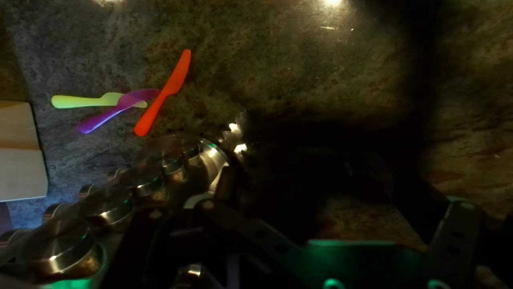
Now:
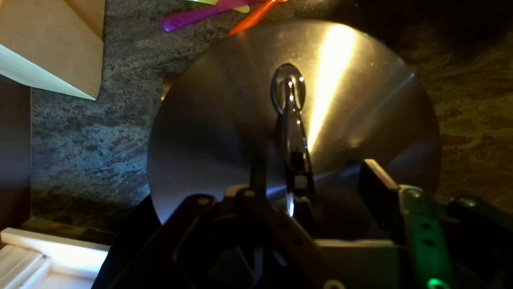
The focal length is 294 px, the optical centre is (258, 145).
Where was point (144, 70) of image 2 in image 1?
[78, 166]
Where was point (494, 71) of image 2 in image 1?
[416, 123]
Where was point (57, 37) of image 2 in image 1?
out of view
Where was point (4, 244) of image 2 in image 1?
out of view
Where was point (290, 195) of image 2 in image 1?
out of view
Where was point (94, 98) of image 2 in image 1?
[45, 195]
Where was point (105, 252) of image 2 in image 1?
out of view
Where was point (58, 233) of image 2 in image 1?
out of view
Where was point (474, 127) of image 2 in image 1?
hidden
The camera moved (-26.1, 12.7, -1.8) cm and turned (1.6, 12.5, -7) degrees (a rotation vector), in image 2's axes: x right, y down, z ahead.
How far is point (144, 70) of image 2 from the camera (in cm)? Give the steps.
In image 1: (78, 166)
Lens distortion: small
Corrected for the turn = (78, 166) rotated by (-1.6, -12.5, 7) degrees = (-28, 148)
Parallax in x = -28 − 144 = -172 px
Pixels from centre = -28 − 258 = -286 px
Depth = (focal length × move right − pixels from centre × move ahead) ÷ parallax = (294 × (-26.1) − (-286) × (-1.8)) ÷ (-172) = (-7673.4 − 514.8) ÷ (-172) = -8188.2 ÷ (-172) = 47.6 cm
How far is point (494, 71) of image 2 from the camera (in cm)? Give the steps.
In image 1: (416, 123)
Lens distortion: small
Corrected for the turn = (416, 123) rotated by (-1.6, -12.5, 7) degrees = (342, 147)
Parallax in x = 342 − 494 = -152 px
Pixels from centre = 342 − 258 = 84 px
Depth = (focal length × move right − pixels from centre × move ahead) ÷ parallax = (294 × (-26.1) − 84 × (-1.8)) ÷ (-152) = (-7673.4 − (-151.2)) ÷ (-152) = -7522.2 ÷ (-152) = 49.5 cm
